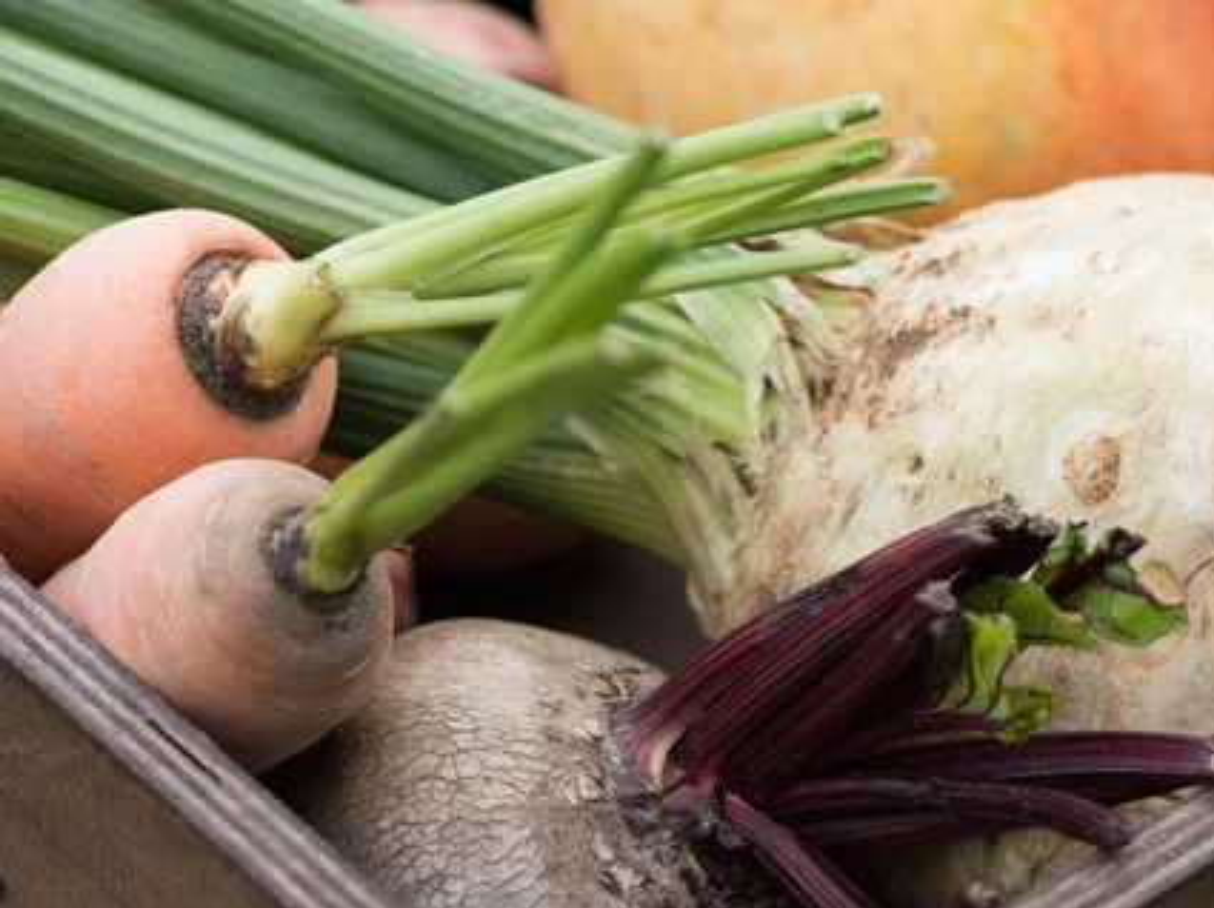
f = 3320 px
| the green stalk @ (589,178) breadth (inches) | 0.3 |
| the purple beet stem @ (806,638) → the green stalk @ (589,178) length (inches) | 3.0 |
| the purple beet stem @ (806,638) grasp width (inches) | 0.4 |
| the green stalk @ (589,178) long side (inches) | 3.2 |
